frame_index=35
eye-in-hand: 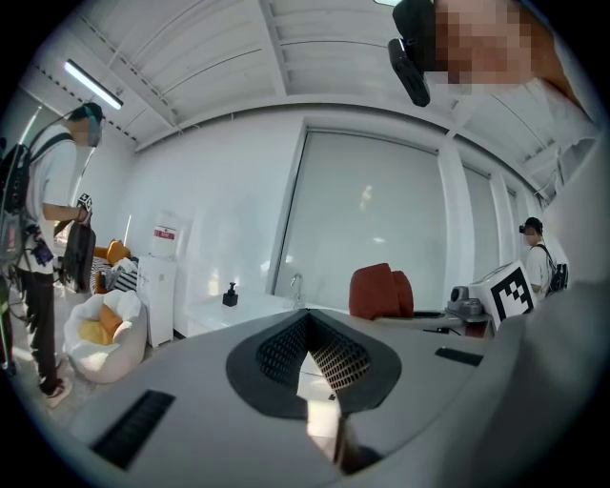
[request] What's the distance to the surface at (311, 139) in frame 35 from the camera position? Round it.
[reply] It's about 1.4 m away.
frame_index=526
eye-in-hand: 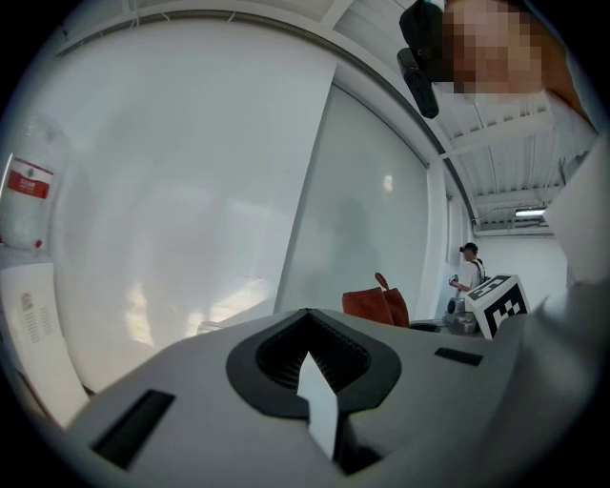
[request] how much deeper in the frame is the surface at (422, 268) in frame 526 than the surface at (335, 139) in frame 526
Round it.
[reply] Something like 0.5 m.
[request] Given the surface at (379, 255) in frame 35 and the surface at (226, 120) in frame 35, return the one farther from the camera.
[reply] It's the surface at (226, 120) in frame 35.
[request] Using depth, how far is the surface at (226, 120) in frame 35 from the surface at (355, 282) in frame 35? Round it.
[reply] About 2.4 m.
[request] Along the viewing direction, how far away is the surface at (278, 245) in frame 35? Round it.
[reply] About 1.2 m from the camera.
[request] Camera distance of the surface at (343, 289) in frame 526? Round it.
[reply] About 0.8 m from the camera.
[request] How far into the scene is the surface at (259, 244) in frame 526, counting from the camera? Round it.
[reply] Approximately 0.5 m.
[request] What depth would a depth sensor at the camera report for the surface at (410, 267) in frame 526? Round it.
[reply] About 1.2 m from the camera.
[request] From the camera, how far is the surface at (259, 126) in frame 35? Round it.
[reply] It's 1.4 m away.
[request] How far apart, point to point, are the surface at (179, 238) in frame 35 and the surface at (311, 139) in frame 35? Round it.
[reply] Straight line: 1.8 m.
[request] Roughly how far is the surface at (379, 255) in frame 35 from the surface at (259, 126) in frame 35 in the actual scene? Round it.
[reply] 1.9 m or so.
